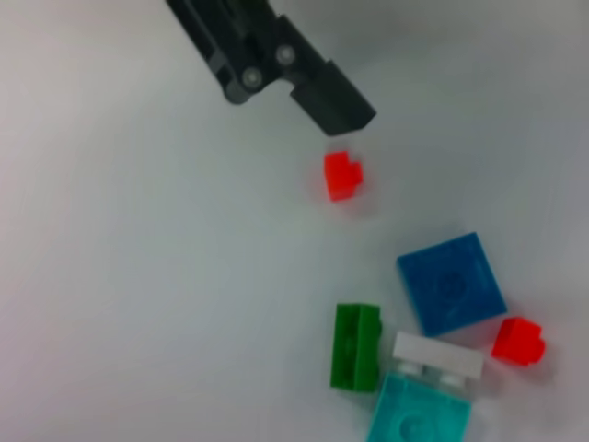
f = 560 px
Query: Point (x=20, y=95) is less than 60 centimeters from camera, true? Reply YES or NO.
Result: YES
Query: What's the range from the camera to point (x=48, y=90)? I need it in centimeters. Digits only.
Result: 24.6
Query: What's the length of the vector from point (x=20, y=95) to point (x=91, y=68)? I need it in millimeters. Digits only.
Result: 33
